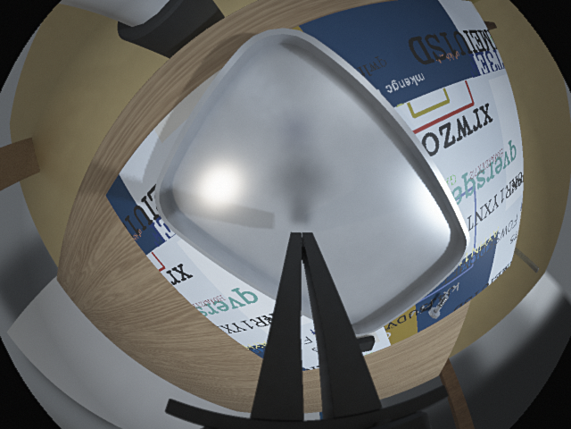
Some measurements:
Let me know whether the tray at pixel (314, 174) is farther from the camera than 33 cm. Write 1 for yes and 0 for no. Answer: 0
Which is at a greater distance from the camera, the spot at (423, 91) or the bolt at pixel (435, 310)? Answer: bolt at pixel (435, 310)
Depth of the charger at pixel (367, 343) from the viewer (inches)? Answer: 8.8
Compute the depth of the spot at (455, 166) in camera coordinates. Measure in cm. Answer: 13.0
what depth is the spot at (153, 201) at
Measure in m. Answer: 0.161
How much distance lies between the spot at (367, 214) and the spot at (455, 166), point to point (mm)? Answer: 107
